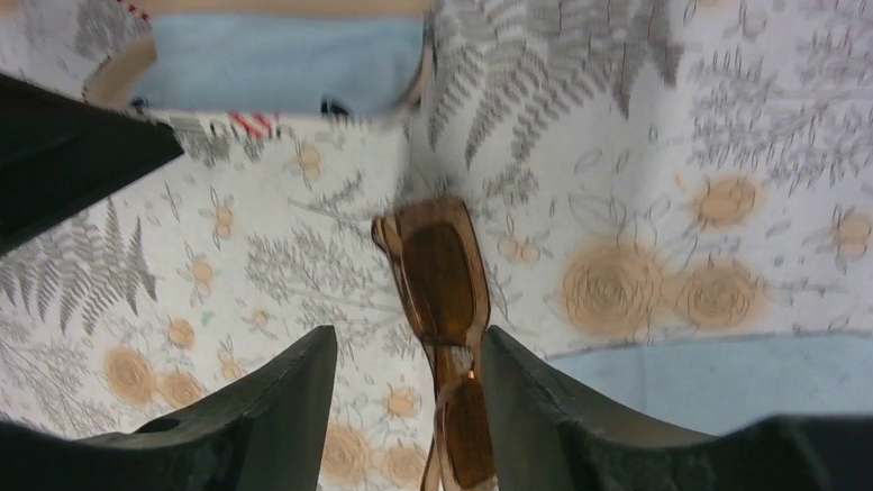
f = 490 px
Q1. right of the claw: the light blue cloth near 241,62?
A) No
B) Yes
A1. A) No

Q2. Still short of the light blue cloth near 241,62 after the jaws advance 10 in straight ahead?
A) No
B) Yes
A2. A) No

